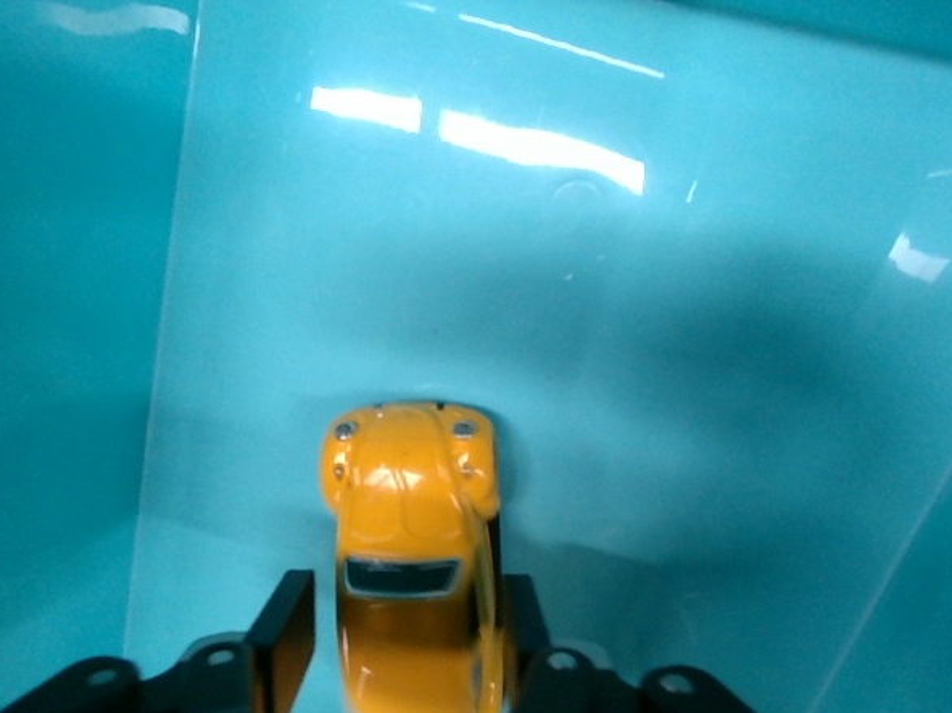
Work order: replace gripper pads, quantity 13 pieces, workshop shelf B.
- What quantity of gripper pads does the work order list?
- The work order lists 13 pieces.
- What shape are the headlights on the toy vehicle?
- Small and round
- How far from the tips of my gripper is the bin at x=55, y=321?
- 11.7 centimeters
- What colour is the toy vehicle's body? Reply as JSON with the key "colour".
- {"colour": "yellow-orange"}
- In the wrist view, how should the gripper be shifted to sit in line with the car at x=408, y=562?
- Right: 0.1 centimeters and up: 2.4 centimeters
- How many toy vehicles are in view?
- There is one toy vehicle in view.
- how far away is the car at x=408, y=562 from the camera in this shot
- 14.7 centimeters
